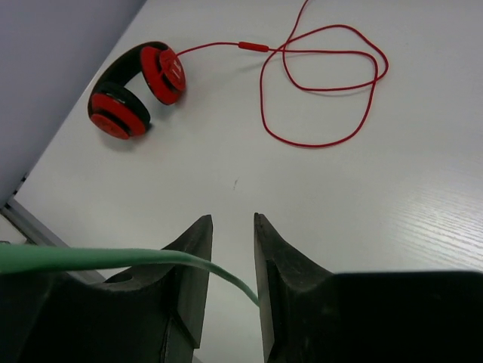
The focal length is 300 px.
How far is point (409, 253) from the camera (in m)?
0.27
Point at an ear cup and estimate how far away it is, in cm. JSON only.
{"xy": [161, 67], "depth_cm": 41.3}
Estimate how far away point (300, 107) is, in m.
0.38
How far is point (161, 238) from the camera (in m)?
0.39
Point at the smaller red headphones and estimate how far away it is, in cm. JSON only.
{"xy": [116, 111], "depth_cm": 41.6}
